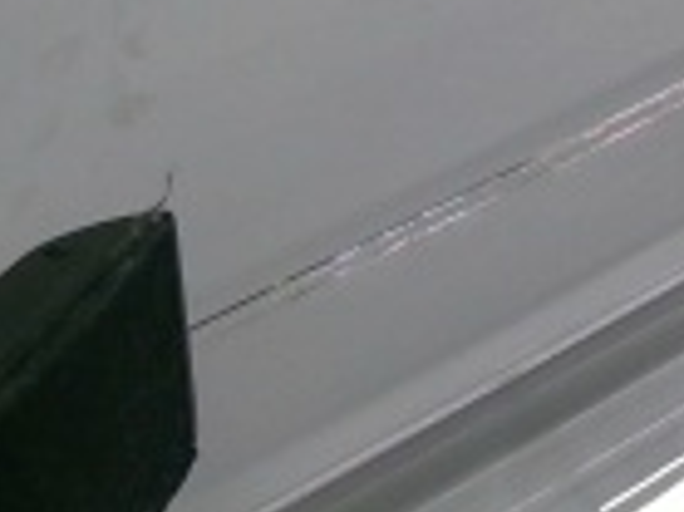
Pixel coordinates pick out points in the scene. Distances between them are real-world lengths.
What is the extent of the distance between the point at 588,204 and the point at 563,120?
0.088 feet

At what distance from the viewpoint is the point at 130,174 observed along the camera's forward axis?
290mm

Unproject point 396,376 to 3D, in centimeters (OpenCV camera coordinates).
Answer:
(1.3, 2.7, 24.7)

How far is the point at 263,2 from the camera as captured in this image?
0.313 m

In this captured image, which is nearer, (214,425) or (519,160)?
(214,425)

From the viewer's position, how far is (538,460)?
9.07 inches

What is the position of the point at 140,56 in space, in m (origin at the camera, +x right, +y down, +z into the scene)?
(-0.055, -0.056, 0.310)

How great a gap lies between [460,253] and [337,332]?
35 mm

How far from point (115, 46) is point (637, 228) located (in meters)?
0.156

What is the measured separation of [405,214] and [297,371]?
0.157 ft

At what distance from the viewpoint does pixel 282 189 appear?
0.916 feet

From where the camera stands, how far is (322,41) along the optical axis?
0.990ft

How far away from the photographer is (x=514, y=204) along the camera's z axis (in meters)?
0.265

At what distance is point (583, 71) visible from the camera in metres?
0.282

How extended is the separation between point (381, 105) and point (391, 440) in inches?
3.69

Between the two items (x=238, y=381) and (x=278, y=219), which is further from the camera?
(x=278, y=219)

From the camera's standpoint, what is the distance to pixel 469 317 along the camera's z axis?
251mm

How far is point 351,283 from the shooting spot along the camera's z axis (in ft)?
0.859

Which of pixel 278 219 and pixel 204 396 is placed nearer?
pixel 204 396

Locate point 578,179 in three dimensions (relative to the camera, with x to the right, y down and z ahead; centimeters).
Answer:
(6.0, -1.9, 26.4)

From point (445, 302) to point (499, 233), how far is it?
0.023 m
